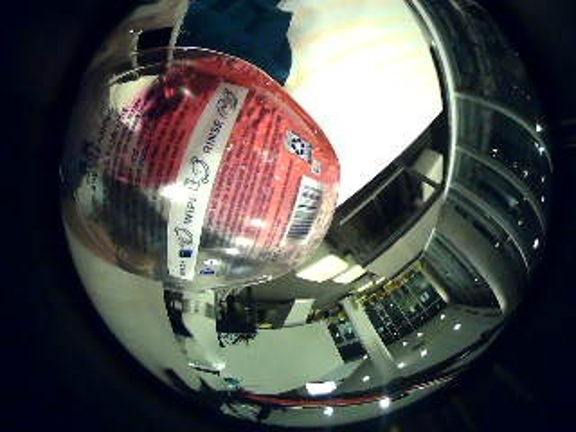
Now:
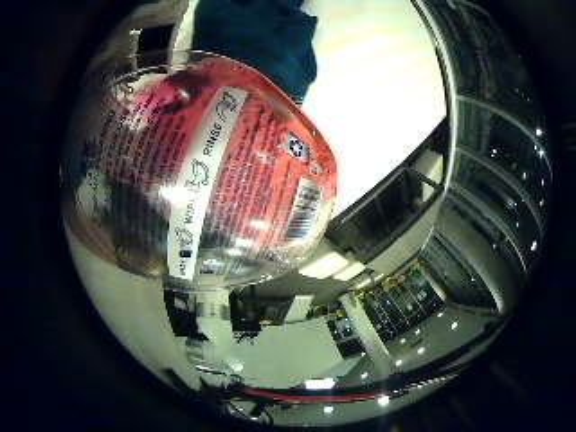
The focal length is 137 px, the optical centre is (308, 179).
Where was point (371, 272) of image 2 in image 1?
[372, 275]
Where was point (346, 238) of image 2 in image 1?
[345, 240]
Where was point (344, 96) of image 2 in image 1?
[326, 88]
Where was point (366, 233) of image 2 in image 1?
[365, 234]
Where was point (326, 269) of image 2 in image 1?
[325, 272]
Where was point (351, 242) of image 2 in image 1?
[350, 244]
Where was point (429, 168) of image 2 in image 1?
[429, 168]
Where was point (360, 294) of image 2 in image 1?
[362, 297]
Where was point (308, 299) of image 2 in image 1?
[308, 303]
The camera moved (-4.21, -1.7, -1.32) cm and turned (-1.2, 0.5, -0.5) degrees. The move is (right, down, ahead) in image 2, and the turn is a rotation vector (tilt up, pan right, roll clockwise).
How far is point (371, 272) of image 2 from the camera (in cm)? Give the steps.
In image 1: (372, 275)
Lens distortion: too large to triangulate
Depth by eye ≈ 305.0 cm
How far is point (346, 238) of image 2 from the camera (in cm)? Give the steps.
In image 1: (345, 240)
Lens distortion: small
With the camera's turn undone = (345, 240) rotated by (1.2, -0.5, 0.5) degrees = (343, 237)
Parallax in x = 343 − 346 = -3 px, too small to triangulate
Depth by eye ≈ 171.5 cm
